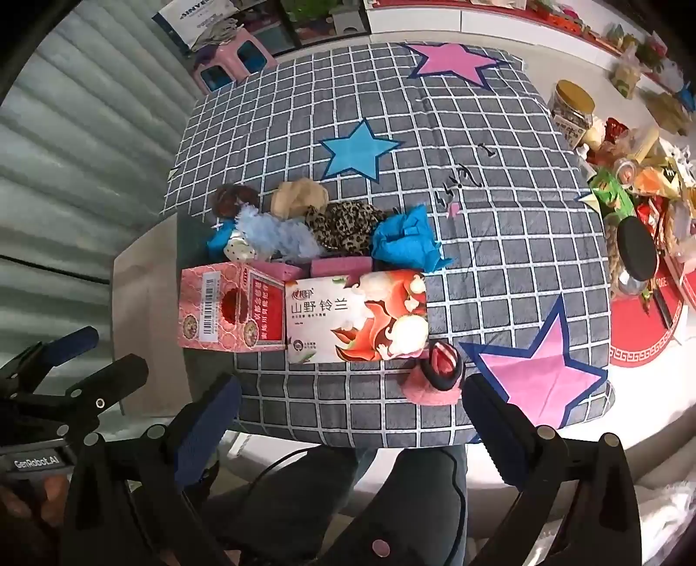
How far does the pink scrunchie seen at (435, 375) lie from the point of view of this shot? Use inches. About 10.3 in.
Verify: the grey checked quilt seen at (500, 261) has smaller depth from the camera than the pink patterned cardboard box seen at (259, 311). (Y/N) N.
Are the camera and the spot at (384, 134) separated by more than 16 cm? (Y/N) Y.
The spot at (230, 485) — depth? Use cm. Somewhere near 72.1 cm.
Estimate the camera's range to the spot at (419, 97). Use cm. Roughly 35.9 cm from the viewpoint.
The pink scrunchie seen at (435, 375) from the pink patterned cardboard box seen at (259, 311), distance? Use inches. roughly 7.4 in
